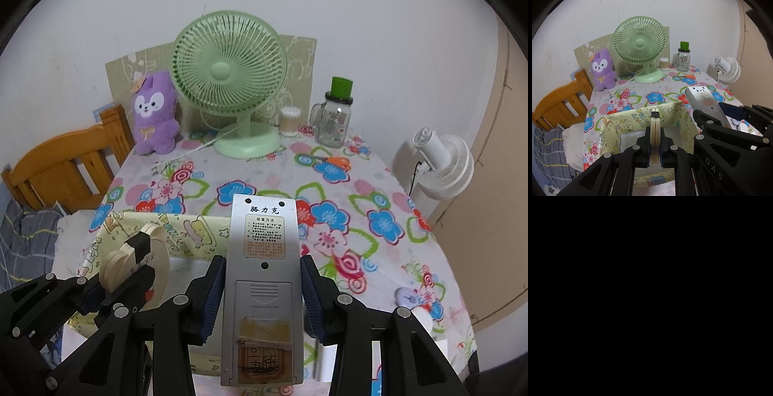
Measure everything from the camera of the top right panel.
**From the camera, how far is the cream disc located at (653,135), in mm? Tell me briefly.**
In camera coordinates, the cream disc located at (653,135) has a depth of 85 millimetres.

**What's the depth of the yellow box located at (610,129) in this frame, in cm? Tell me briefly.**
The range from the camera to the yellow box located at (610,129) is 20.3 centimetres.

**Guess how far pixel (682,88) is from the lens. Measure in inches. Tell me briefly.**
In this image, the depth of pixel (682,88) is roughly 15.9 inches.

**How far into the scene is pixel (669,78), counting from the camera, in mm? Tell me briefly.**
From the viewpoint of this photo, pixel (669,78) is 475 millimetres away.

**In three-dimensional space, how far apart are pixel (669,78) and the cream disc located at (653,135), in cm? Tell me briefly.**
The Euclidean distance from pixel (669,78) to the cream disc located at (653,135) measures 43.5 centimetres.

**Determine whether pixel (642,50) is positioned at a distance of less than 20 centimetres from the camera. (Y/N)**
N

